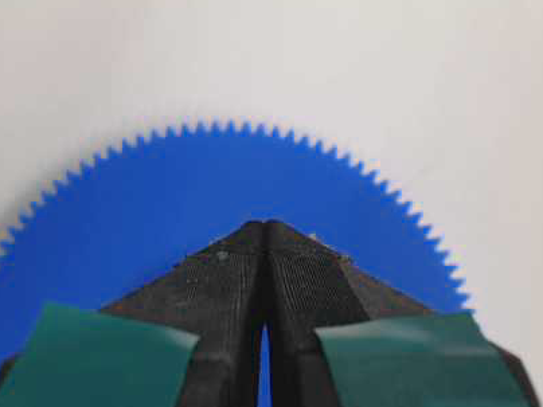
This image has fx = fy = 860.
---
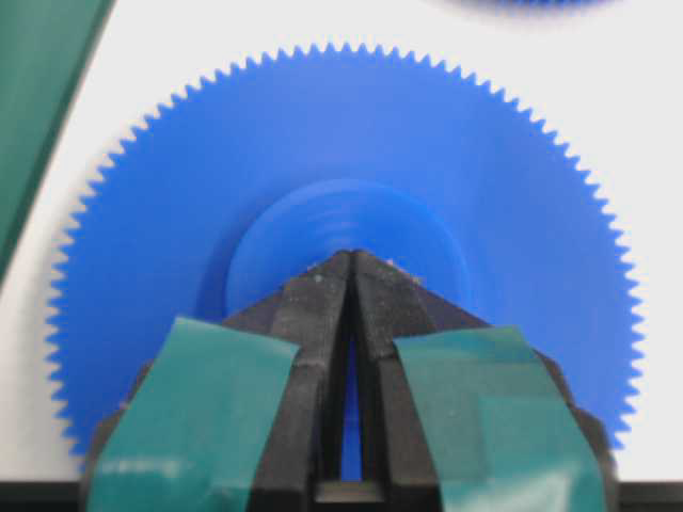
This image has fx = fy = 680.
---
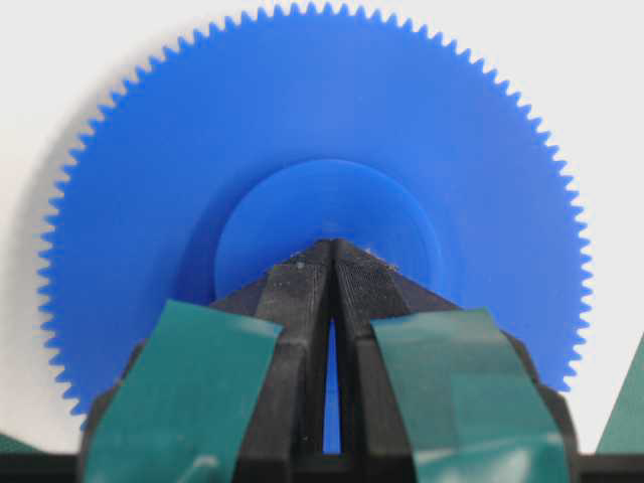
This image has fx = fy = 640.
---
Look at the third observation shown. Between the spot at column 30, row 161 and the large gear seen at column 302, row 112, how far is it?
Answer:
Approximately 78 mm.
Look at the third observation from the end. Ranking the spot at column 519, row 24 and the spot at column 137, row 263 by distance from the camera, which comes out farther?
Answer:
The spot at column 519, row 24.
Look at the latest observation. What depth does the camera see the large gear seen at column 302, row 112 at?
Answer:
Approximately 164 mm.
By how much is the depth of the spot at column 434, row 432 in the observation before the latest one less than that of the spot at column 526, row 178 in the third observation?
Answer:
100 mm.
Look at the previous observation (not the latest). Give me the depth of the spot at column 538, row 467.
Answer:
Approximately 65 mm.
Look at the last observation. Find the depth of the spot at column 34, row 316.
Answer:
Approximately 175 mm.
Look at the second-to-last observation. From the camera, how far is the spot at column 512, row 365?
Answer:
Approximately 82 mm.
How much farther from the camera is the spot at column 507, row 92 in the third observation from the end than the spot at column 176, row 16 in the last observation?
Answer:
105 mm.
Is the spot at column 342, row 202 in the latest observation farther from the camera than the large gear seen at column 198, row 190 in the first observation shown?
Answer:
Nope.
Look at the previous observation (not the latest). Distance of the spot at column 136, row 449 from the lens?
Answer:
Approximately 67 mm.
